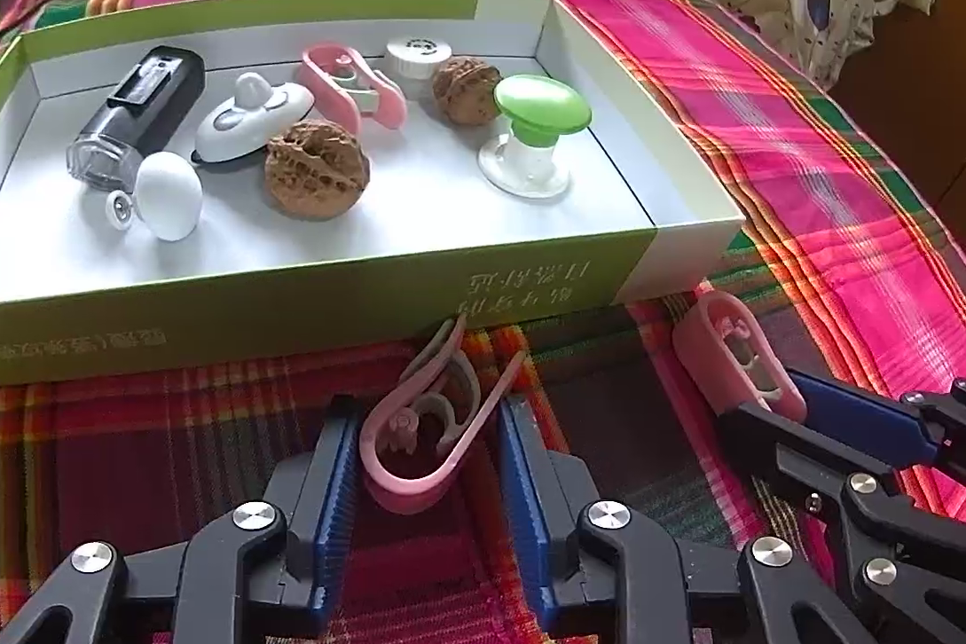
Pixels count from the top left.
**Question:** If this photo were rotated a quarter turn anticlockwise, which part would the walnut end up in, top or bottom?
**Answer:** bottom

**Question:** Looking from the camera, where would a wedge on the green-topped knob stop it from drifting sideways into the walnut, right or left?
**Answer:** left

**Question:** If the image is covered over from the bottom upward, is the green-topped knob hidden before the pink clip?
**Answer:** no

